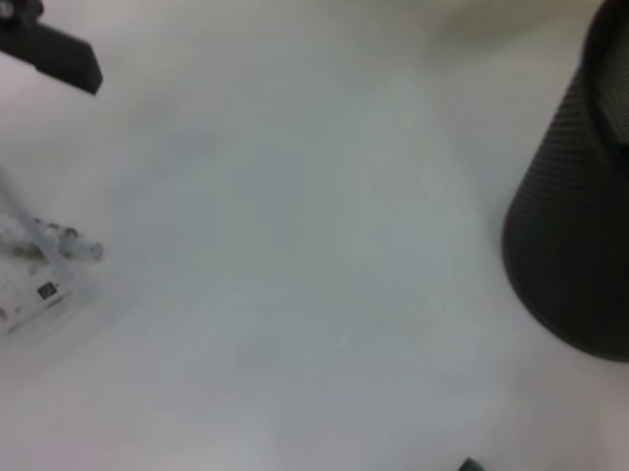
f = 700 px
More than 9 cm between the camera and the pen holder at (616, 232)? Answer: Yes.
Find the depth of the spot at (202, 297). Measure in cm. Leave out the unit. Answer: 24.9
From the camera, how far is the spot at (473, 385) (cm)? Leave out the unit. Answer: 23.1
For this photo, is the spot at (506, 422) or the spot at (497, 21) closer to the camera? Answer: spot at (506, 422)
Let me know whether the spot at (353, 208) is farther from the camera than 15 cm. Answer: Yes.
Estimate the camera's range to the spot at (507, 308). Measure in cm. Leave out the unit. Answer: 24.0
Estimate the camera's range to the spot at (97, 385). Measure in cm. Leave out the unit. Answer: 23.9
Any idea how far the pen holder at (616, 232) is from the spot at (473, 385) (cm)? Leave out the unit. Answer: 8.6
